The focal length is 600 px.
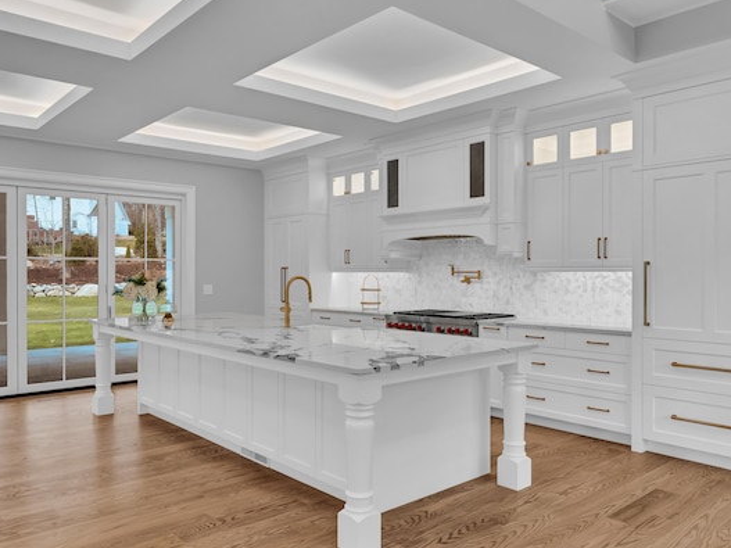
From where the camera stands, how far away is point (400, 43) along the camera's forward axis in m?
4.09

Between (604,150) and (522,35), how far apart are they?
1573mm

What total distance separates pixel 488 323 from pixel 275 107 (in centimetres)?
247

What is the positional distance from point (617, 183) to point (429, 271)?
2227mm

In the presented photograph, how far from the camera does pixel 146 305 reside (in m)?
4.78

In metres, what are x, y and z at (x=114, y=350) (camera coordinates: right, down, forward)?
(-2.76, 0.84, 6.60)

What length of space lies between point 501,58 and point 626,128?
1068mm

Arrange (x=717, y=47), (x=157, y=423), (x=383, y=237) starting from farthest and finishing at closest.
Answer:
1. (x=383, y=237)
2. (x=157, y=423)
3. (x=717, y=47)

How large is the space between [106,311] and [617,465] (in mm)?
5100

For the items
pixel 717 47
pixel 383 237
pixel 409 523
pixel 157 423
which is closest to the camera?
pixel 409 523

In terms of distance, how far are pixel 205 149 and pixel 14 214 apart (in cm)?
199

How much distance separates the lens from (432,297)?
6.25m

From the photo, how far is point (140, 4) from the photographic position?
345cm

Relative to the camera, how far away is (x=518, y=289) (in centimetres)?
549

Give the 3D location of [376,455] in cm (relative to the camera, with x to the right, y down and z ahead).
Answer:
(5, 90, 297)

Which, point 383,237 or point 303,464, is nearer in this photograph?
point 303,464

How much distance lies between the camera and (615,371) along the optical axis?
432 centimetres

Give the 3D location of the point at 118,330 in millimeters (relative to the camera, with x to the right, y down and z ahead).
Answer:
(-1911, 440, 4645)

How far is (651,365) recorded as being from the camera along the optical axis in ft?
13.3

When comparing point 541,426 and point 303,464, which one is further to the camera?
point 541,426

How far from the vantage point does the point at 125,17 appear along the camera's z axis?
11.9 feet

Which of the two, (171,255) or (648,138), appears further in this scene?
(171,255)

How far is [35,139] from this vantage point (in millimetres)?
5840
